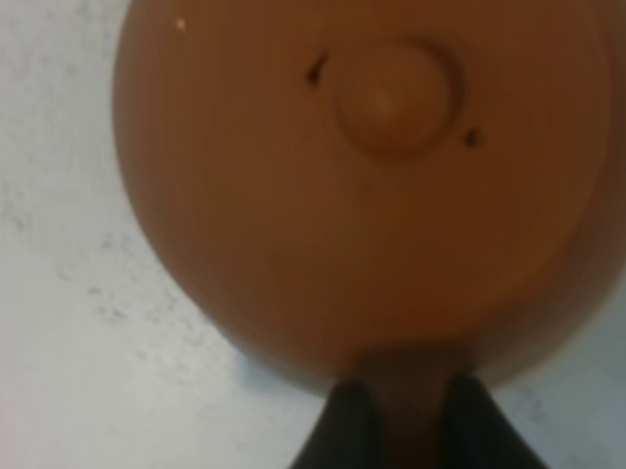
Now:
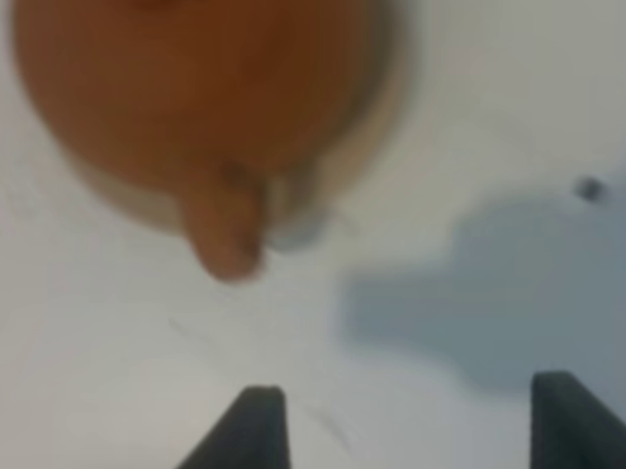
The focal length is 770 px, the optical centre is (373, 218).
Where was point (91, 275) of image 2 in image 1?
[190, 416]
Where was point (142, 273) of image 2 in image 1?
[255, 423]
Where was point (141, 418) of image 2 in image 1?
out of view
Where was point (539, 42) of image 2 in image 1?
out of view
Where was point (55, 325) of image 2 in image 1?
out of view
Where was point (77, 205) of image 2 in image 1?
[185, 326]
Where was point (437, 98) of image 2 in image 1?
out of view
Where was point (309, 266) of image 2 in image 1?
hidden
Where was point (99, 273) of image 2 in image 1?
[200, 414]
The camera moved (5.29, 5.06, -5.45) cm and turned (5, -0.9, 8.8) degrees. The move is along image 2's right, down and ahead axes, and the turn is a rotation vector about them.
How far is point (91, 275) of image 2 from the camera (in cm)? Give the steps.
Same point in image 1: (190, 416)
Lens distortion: small
With the camera's turn undone = (190, 416) rotated by (-5, 0.9, -8.8) degrees = (236, 514)
Parallax in y = 514 - 275 = 239 px
Pixels from centre = 514 - 218 = 296 px
Depth = (focal length × move down - pixels from centre × move ahead) / parallax = (770 × 5.06 - 296 × (-5.45)) / 239 = (3896.2 - (-1613.2)) / 239 = 5509.4 / 239 = 23.1 cm
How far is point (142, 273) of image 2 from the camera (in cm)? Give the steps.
Same point in image 1: (255, 423)
Lens distortion: small
With the camera's turn undone = (255, 423) rotated by (-5, 0.9, -8.8) degrees = (303, 511)
Parallax in y = 511 - 273 = 238 px
Pixels from centre = 511 - 218 = 293 px
Depth = (focal length × move down - pixels from centre × move ahead) / parallax = (770 × 5.06 - 293 × (-5.45)) / 238 = (3896.2 - (-1596.85)) / 238 = 5493.05 / 238 = 23.1 cm
